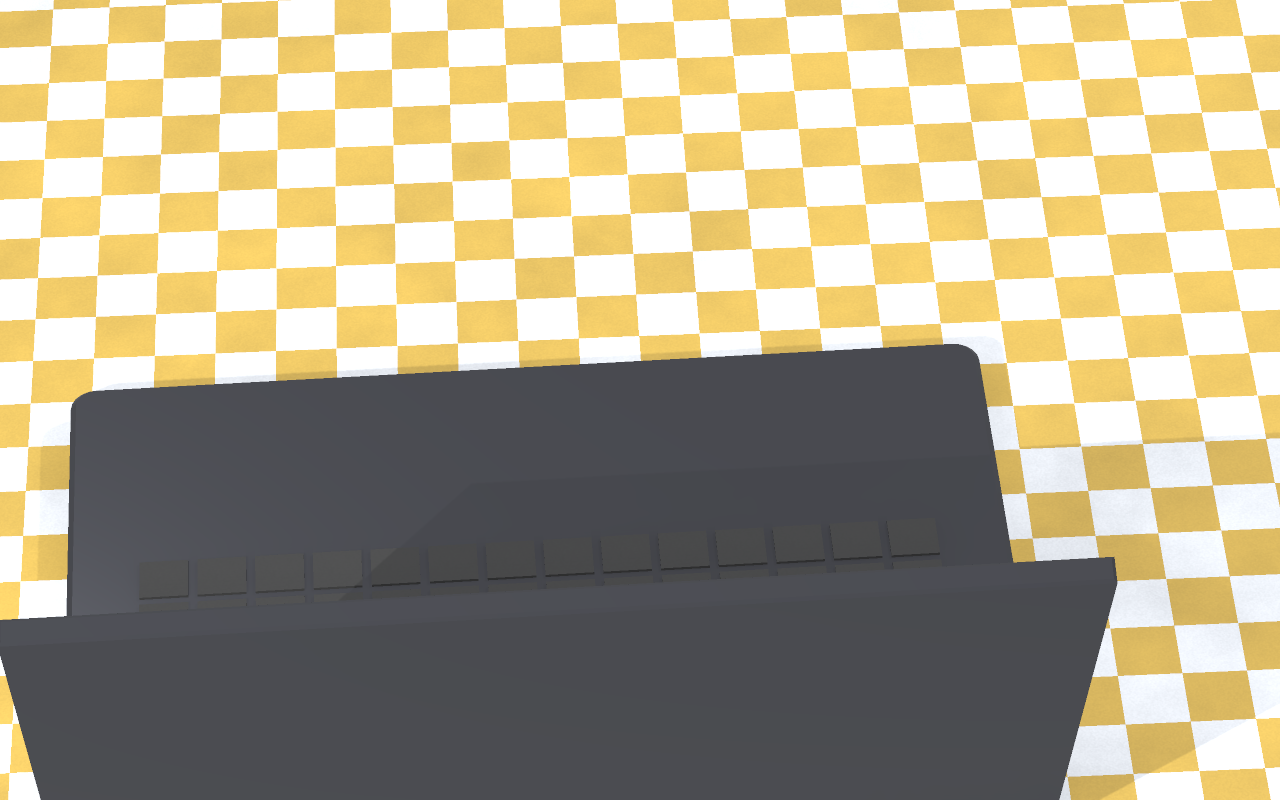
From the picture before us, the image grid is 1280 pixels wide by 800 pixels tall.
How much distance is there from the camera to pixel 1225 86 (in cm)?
179.7

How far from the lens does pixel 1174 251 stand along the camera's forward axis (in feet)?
5.689

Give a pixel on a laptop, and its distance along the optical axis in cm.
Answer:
[556, 659], 138.9 cm

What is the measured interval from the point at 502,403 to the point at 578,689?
10.60 inches

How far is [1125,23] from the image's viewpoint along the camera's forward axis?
1823mm

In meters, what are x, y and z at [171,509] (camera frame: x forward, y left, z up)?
(1.632, 0.156, -0.036)

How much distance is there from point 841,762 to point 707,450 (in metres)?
0.195

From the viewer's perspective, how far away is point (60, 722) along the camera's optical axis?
1.407 meters

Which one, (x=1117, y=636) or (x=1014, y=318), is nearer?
(x=1117, y=636)

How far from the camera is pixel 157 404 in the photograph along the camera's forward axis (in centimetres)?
166.7

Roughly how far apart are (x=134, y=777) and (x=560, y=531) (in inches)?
8.71

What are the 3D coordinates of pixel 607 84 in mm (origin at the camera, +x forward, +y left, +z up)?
(1802, 12, 116)

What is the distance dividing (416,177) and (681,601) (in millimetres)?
438

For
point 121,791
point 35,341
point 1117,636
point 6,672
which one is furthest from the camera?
point 35,341

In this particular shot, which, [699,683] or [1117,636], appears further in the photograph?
[1117,636]

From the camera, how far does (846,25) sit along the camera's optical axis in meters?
1.824

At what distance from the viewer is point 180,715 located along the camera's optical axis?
1.409 m

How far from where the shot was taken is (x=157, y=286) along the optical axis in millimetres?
1727
